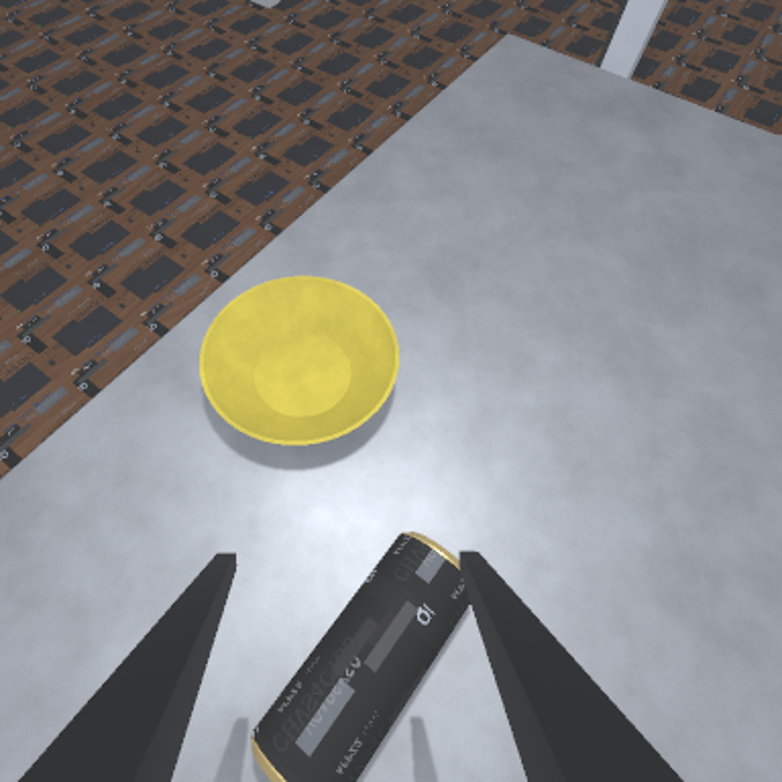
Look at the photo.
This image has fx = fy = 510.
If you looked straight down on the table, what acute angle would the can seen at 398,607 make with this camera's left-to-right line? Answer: 53 degrees
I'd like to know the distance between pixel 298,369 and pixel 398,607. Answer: 18.4 cm
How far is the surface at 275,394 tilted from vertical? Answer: 89 degrees
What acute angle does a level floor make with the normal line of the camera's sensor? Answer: 61 degrees
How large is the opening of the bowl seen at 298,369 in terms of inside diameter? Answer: 13.2 cm
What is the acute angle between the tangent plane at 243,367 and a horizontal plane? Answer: 38 degrees
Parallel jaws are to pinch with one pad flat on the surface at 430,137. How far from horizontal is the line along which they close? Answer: 90 degrees
